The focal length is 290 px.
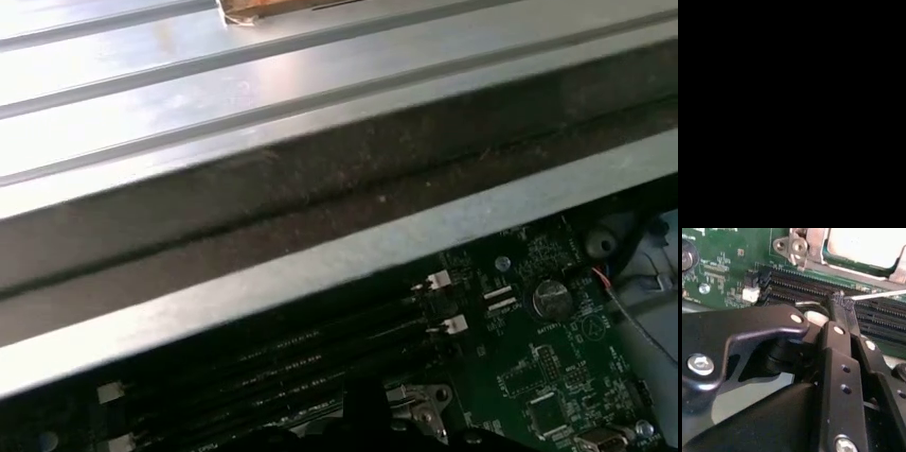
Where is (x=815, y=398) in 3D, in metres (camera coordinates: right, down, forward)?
(0.006, 0.017, 0.082)

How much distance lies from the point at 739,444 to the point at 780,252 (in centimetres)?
13.2

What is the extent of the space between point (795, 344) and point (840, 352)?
0.057 feet

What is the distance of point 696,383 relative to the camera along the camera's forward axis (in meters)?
0.07

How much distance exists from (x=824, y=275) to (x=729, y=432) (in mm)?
130

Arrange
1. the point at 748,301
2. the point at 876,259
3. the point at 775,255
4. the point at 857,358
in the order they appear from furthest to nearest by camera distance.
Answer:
the point at 748,301 → the point at 775,255 → the point at 876,259 → the point at 857,358

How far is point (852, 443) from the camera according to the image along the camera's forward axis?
0.215ft

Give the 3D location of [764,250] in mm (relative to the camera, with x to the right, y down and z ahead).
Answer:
(-18, -56, 175)

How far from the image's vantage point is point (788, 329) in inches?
4.15

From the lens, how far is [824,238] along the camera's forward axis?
15.4cm

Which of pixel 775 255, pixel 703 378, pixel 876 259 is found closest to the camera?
pixel 703 378

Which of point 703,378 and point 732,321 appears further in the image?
point 732,321

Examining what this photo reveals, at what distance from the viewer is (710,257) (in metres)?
0.19

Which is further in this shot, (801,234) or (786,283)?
(786,283)

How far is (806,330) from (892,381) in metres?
0.04

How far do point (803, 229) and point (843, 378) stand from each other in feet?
0.33

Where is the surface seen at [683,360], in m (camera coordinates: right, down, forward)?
(-0.027, 0.005, 0.073)

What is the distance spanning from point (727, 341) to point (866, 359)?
0.06 meters

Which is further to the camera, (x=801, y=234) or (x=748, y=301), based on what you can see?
(x=748, y=301)

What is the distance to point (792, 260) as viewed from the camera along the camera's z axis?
0.555 feet

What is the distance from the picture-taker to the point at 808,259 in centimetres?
16.6

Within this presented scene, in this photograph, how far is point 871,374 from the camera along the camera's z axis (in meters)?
0.10

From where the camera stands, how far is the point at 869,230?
0.14m
